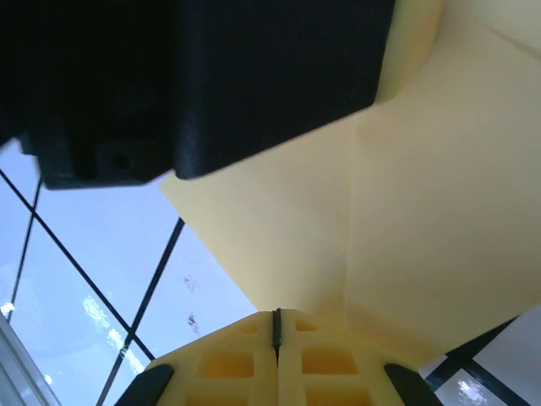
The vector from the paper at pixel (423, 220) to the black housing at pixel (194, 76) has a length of 0.071 meters.
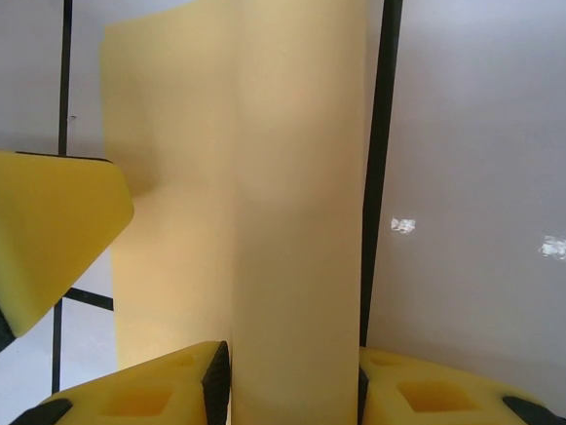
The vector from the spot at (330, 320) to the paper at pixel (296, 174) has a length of 0.026 meters.
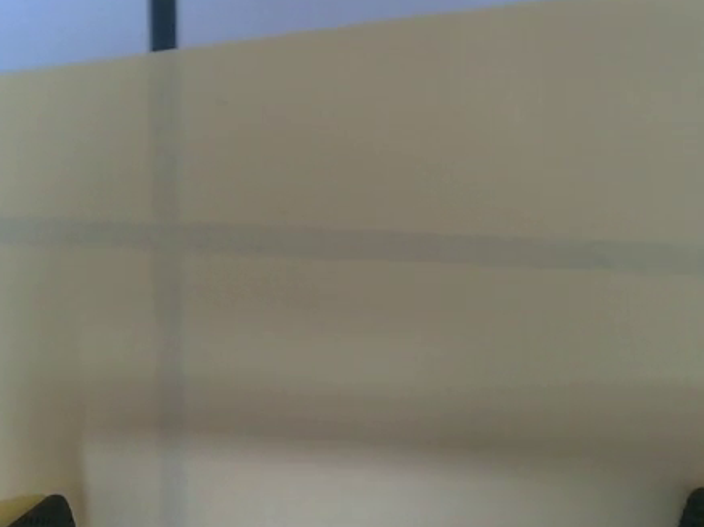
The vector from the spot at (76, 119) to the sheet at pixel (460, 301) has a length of 0.060 meters.
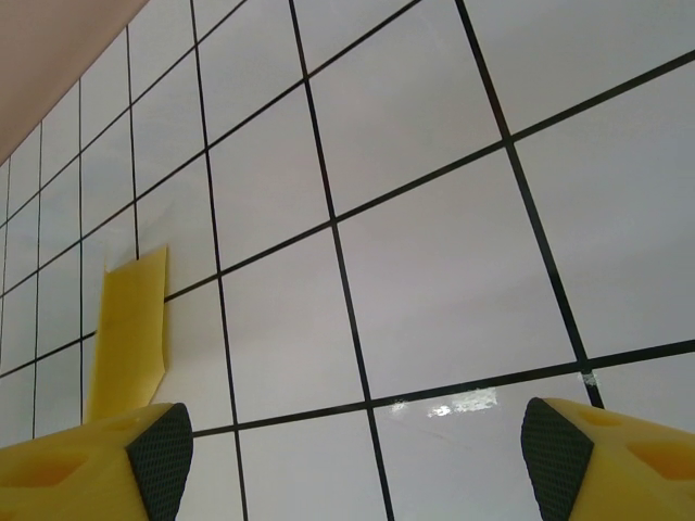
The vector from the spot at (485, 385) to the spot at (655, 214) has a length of 0.093 meters.
